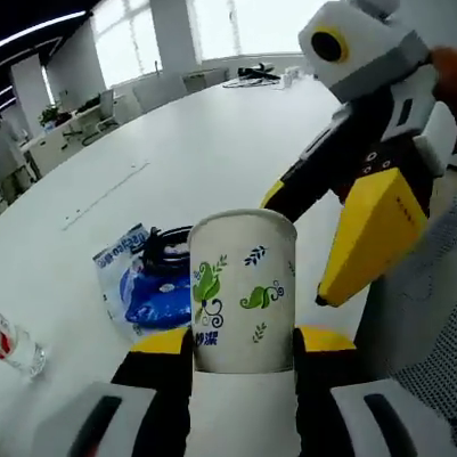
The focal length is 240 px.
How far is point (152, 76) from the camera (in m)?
2.954
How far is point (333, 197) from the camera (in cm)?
39.2
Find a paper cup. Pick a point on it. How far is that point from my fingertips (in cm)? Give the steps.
Where the fingertips would meet: pixel (238, 318), depth ≈ 12.4 cm
Paper cup: pixel (242, 249), depth ≈ 11.5 cm
Forward = object depth - fingertip depth = 11.5 - 12.4 = -0.9 cm
Right of the fingertips ≈ 0.2 cm
Down from the fingertips ≈ -3.9 cm
Distance = √(forward² + right² + down²) = √((-0.9)² + 0.2² + (-3.9)²) = 4.0 cm
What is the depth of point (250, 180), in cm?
46.3
